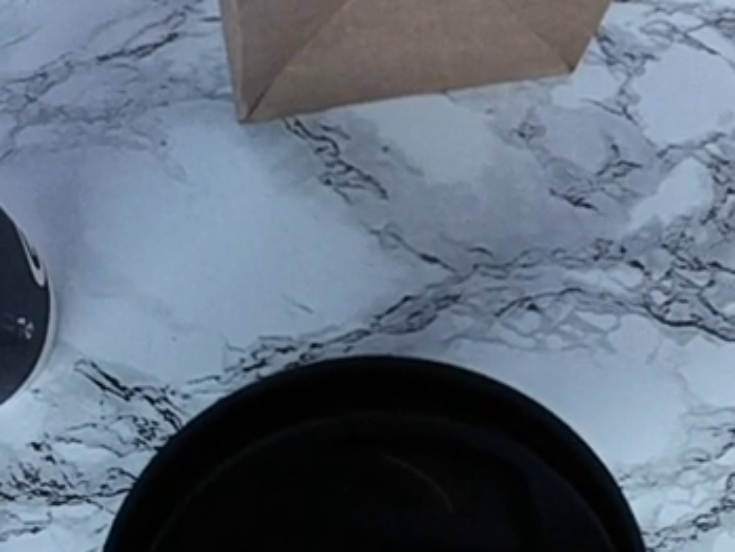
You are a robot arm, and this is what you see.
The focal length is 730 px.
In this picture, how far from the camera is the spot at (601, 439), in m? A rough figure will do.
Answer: I'd estimate 0.22 metres.
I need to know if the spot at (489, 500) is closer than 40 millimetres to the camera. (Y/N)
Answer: N
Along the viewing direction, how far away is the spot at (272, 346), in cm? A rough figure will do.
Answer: Somewhere near 22 centimetres.
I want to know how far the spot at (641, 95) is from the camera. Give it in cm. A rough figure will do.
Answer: 25 centimetres.
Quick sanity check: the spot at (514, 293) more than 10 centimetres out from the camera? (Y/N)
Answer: Y
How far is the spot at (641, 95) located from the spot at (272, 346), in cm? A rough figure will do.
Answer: Looks like 16 centimetres.
